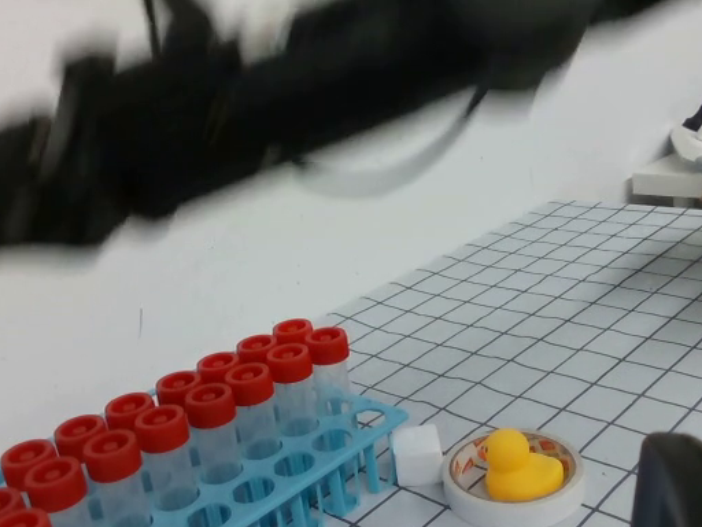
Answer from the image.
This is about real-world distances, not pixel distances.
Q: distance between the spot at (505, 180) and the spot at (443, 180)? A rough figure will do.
About 14 centimetres.
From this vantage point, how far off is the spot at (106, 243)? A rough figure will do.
About 72 centimetres.
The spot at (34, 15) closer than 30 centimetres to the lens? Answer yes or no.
No.
